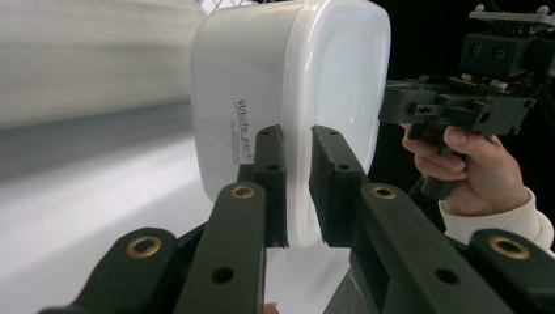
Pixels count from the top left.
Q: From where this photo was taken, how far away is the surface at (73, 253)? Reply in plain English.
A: Its depth is about 205 millimeters.
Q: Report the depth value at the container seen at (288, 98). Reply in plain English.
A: I'd estimate 121 millimeters.
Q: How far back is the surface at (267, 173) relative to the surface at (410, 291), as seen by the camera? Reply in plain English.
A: I'd say 32 millimeters.
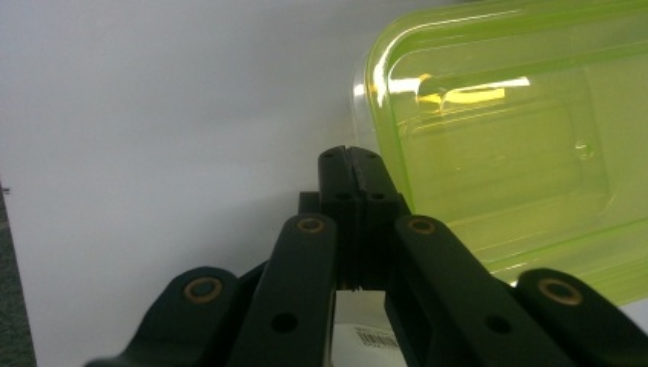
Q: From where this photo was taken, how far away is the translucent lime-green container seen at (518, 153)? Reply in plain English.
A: Its depth is about 163 millimeters.
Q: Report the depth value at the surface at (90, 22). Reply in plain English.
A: I'd estimate 134 millimeters.
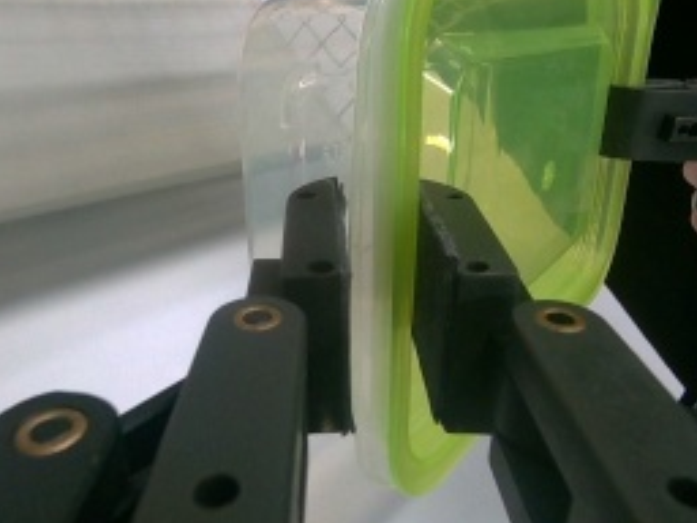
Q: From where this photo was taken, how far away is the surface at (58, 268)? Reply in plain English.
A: Its depth is about 278 millimeters.
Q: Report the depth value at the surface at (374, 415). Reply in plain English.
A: I'd estimate 109 millimeters.
